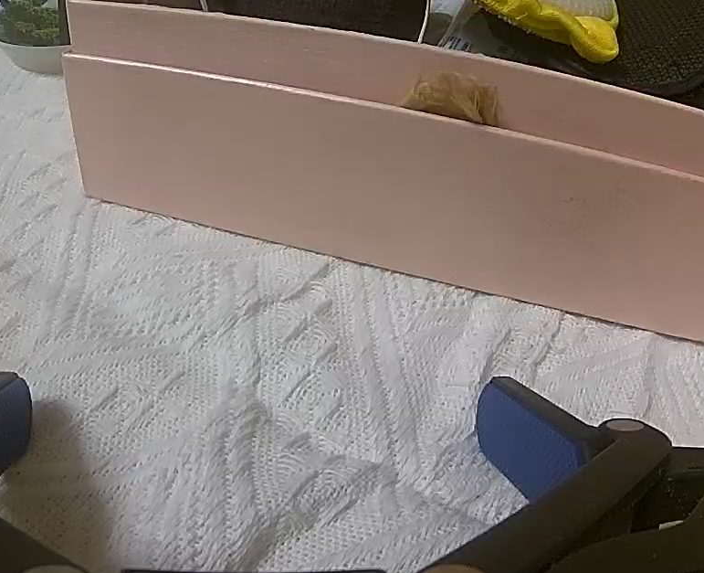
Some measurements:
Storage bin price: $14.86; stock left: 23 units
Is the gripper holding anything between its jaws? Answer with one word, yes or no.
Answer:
No
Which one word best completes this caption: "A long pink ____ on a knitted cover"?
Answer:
Box
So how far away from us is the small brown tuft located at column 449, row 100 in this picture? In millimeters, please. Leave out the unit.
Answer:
153
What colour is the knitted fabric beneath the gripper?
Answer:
The knitted fabric is white.
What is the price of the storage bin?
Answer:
The storage bin costs $14.86.
